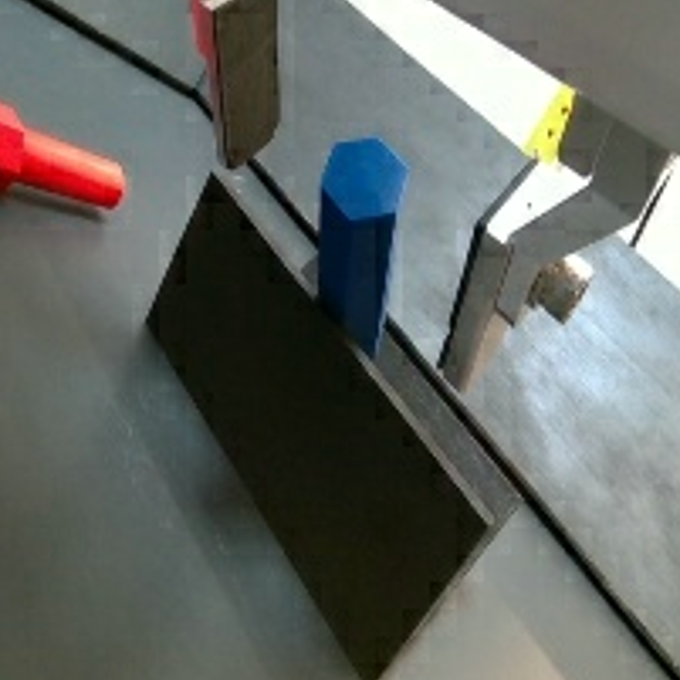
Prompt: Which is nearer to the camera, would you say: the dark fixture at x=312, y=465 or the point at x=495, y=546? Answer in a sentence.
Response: The dark fixture at x=312, y=465 is nearer.

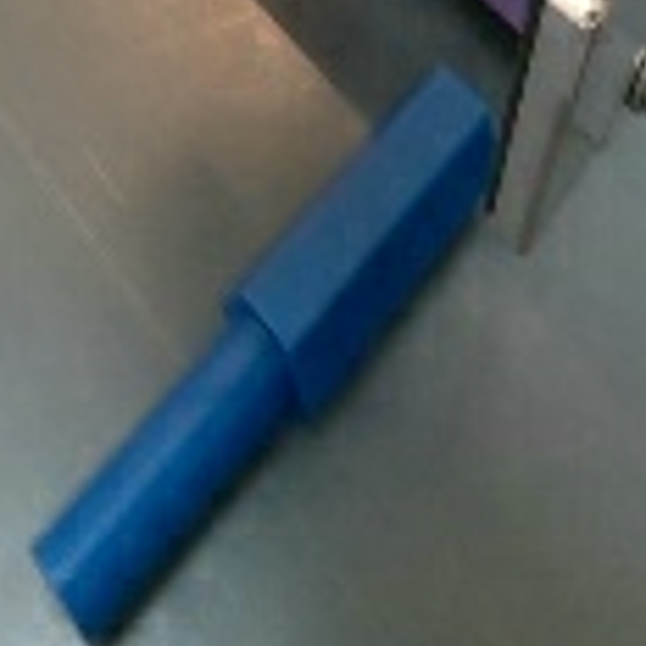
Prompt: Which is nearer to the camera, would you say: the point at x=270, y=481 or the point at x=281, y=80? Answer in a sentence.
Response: The point at x=270, y=481 is nearer.

